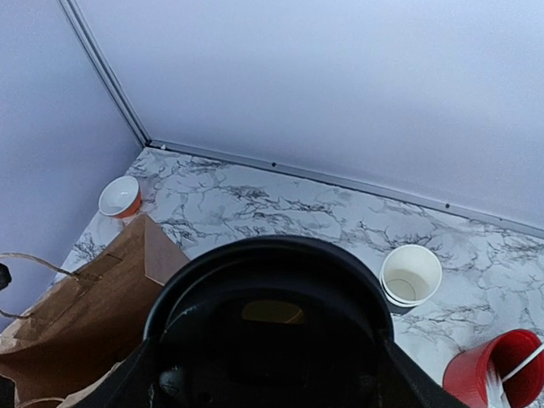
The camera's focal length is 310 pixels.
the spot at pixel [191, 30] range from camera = 20 inches
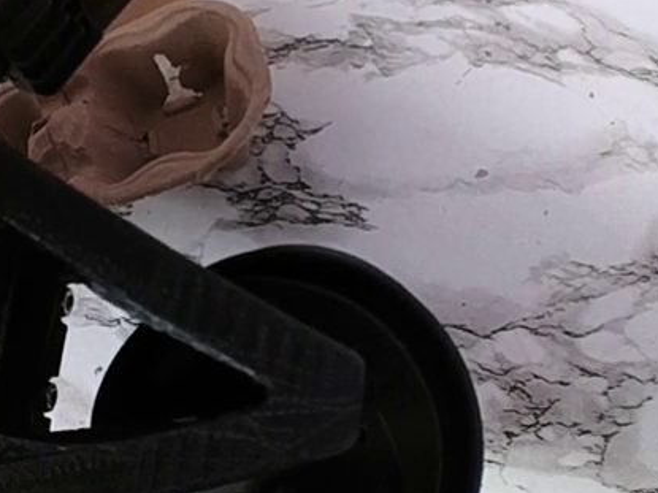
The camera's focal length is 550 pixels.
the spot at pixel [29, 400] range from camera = 3 inches
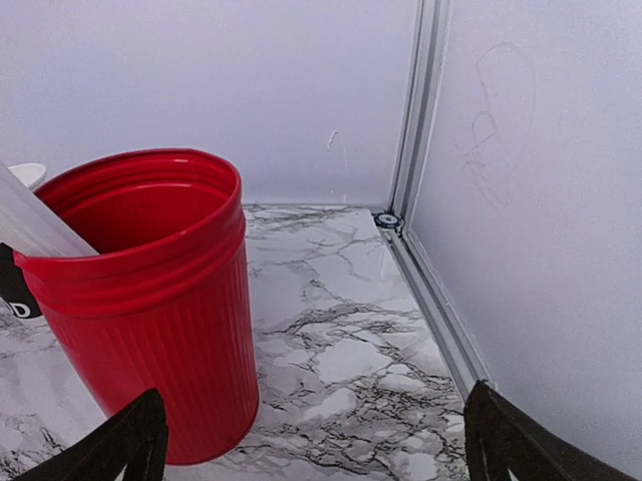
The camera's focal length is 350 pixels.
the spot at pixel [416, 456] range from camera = 7 inches
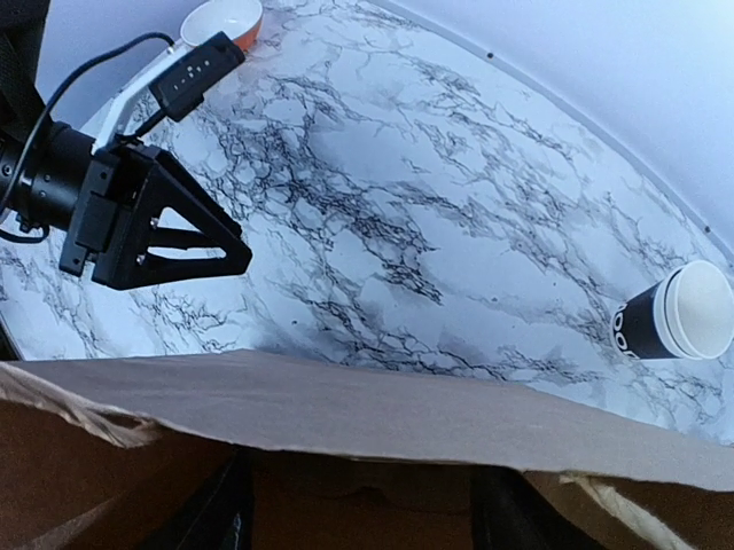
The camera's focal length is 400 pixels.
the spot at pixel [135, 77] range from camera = 19 inches
